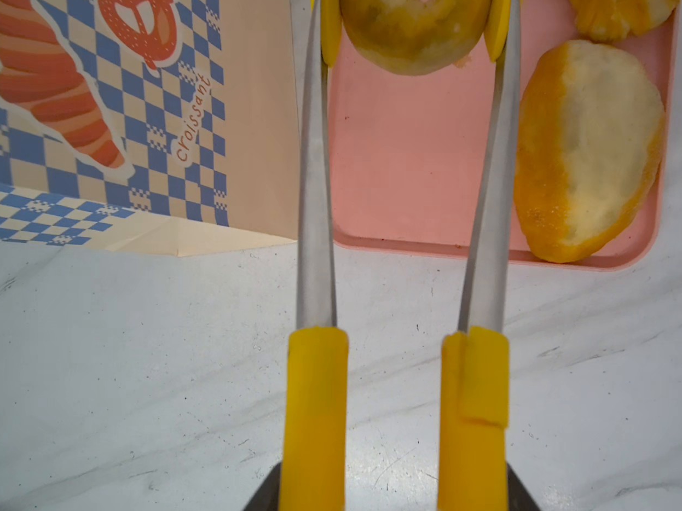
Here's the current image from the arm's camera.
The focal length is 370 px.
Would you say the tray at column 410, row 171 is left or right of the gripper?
right
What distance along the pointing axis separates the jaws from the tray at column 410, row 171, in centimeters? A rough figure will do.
26 cm
